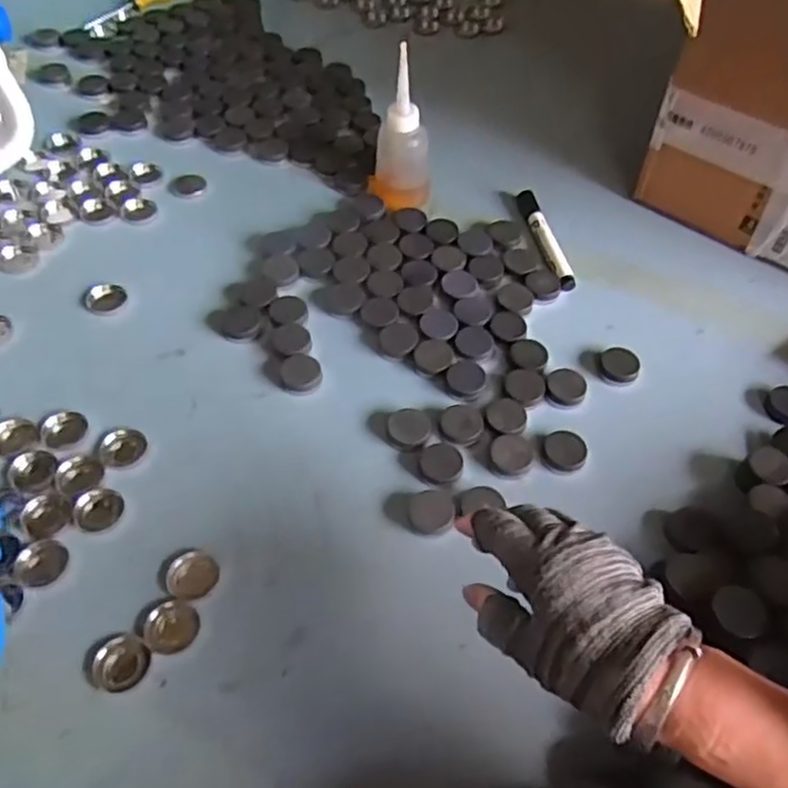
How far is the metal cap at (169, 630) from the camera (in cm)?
45.2
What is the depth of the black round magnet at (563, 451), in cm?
53.9
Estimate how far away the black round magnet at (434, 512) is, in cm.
50.7
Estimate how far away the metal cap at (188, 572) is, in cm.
47.1
